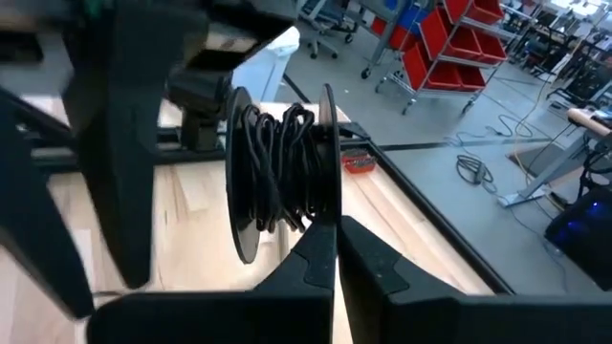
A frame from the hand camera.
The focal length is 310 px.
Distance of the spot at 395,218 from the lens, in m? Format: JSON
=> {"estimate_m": 0.553}
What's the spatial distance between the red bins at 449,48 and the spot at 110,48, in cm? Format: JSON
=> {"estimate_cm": 318.1}
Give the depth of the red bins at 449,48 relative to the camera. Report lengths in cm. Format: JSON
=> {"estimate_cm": 275.4}
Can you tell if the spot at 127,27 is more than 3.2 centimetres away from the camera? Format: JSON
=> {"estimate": true}
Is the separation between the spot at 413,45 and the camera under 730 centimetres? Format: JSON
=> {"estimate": true}
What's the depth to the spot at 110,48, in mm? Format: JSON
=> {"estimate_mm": 75}
